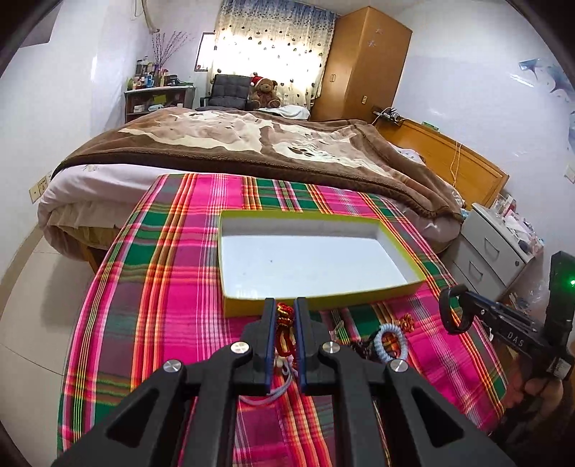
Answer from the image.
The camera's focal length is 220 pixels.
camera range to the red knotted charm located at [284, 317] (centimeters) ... 20.4
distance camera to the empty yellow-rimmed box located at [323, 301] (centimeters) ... 22.4
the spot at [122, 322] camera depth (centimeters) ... 16.6
